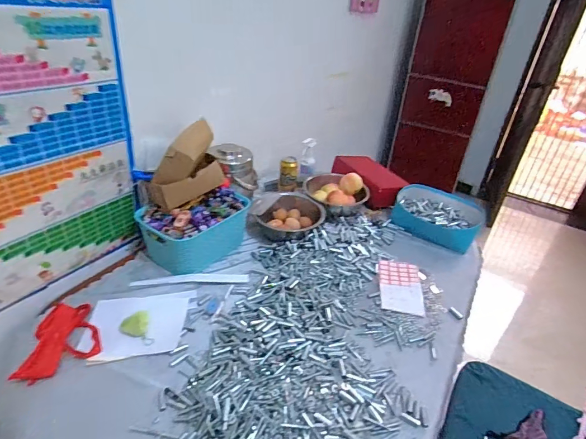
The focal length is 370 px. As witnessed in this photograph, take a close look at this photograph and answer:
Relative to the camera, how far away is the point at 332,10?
1.848 metres

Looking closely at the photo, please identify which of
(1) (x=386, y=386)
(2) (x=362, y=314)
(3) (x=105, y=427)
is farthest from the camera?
(2) (x=362, y=314)

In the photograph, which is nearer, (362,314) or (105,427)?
(105,427)

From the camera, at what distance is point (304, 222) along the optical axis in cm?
126.4

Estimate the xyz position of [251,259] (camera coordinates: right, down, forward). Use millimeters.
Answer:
(-118, 118, 1115)

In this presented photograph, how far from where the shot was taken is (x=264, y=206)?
3.910 ft

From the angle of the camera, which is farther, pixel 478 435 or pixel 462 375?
pixel 462 375

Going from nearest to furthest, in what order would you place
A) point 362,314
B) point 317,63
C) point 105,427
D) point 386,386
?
1. point 105,427
2. point 386,386
3. point 362,314
4. point 317,63

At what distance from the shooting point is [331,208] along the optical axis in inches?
50.68

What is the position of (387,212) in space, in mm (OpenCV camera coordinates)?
(354, -27, 1370)

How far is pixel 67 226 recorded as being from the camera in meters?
0.925

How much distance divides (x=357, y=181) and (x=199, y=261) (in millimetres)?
641

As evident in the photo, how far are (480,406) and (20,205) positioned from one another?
1297mm

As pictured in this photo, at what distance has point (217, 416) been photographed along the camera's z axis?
69.2 cm

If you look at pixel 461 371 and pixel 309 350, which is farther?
pixel 461 371

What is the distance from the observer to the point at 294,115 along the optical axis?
82.96 inches

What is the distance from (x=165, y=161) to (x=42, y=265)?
0.363 meters

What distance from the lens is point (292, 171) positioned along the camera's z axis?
4.383 feet

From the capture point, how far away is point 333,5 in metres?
1.830

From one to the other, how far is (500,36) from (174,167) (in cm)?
213.4

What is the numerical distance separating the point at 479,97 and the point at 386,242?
1.668 metres

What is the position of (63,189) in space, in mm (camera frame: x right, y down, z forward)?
(-513, -68, 879)

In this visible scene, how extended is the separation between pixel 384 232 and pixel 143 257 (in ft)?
2.537
